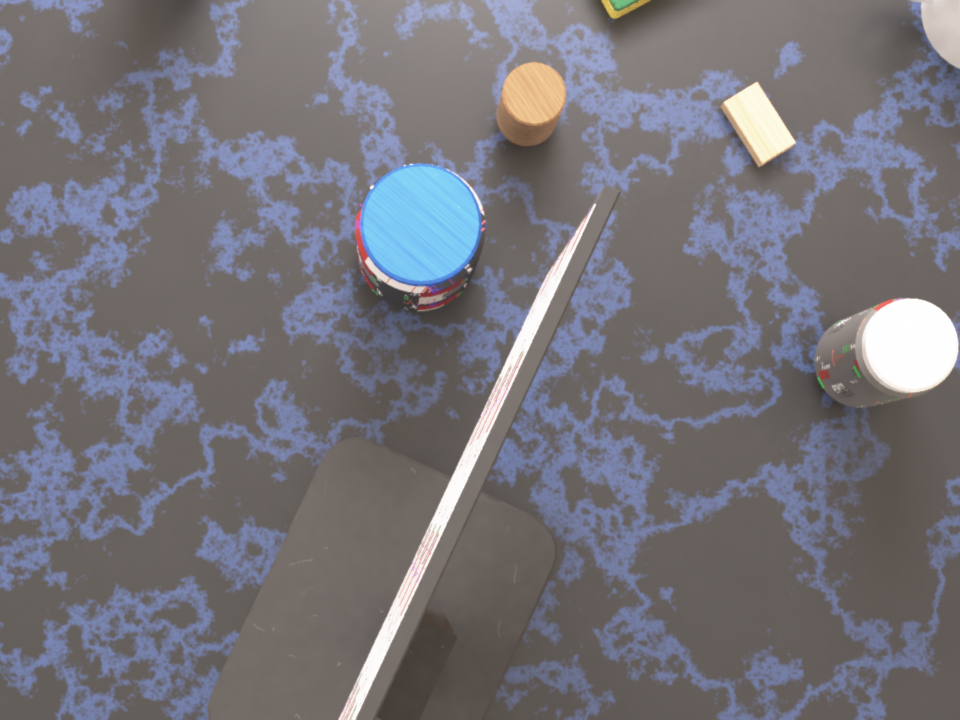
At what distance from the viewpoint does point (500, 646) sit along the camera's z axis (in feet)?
4.319

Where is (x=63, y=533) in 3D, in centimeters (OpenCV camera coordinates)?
(-27.5, 11.5, 131.9)

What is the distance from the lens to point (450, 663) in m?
1.314

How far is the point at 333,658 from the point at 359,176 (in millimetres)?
322

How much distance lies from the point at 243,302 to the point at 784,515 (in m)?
0.390

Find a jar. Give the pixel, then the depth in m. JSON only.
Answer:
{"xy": [886, 353], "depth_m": 1.207}

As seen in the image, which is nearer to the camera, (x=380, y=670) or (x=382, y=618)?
(x=380, y=670)

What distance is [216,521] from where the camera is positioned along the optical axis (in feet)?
4.345

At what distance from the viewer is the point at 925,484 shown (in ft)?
4.421

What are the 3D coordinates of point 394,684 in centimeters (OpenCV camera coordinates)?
(-4.5, 17.0, 104.4)

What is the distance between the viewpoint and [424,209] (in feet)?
3.961

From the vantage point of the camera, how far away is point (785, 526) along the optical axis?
1.341 meters

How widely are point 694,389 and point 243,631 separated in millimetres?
341

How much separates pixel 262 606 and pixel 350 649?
6.4cm

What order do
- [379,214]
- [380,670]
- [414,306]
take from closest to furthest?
[380,670] → [379,214] → [414,306]

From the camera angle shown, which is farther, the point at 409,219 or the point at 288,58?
the point at 288,58

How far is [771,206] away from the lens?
4.453ft

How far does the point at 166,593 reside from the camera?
1.319m
